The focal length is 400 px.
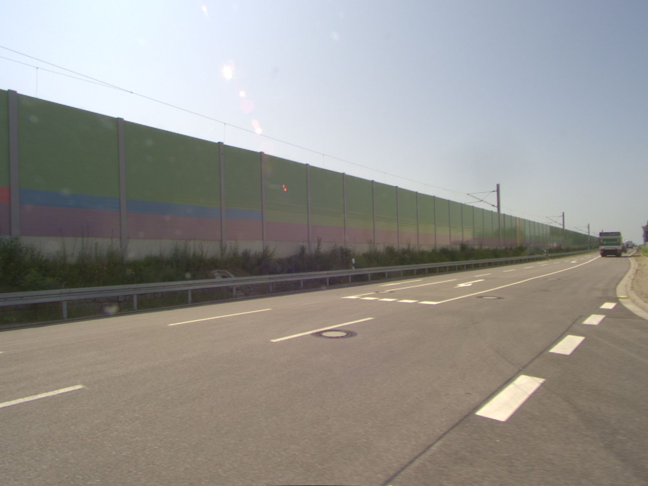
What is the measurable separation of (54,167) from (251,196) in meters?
9.01

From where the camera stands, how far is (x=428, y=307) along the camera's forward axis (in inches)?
424

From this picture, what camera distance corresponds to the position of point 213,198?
61.6 ft

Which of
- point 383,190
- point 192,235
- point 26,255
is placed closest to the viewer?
point 26,255

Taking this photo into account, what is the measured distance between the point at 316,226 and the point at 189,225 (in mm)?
8895

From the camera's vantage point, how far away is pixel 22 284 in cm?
1178

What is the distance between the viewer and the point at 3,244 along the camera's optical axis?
1180 centimetres

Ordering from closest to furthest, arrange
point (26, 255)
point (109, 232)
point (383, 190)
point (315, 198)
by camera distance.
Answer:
point (26, 255), point (109, 232), point (315, 198), point (383, 190)

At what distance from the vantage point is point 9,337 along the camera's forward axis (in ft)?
25.1

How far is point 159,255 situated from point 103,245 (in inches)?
89.1

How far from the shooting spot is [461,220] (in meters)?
44.6

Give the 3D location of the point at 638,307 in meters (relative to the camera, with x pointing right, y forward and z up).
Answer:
(8.60, 11.17, -1.71)

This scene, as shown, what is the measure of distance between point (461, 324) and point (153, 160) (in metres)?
13.8

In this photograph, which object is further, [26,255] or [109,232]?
[109,232]

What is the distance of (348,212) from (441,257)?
1436cm

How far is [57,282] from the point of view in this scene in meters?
12.3

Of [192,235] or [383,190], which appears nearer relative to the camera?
[192,235]

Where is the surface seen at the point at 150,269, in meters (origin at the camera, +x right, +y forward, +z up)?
(-6.84, 15.44, -1.02)

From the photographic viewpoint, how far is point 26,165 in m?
13.0

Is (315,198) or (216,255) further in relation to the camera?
(315,198)

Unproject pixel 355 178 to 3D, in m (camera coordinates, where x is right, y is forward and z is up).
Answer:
(2.20, 28.37, 4.41)

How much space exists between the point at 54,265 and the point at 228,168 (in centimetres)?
888

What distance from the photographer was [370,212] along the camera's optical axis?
2982cm
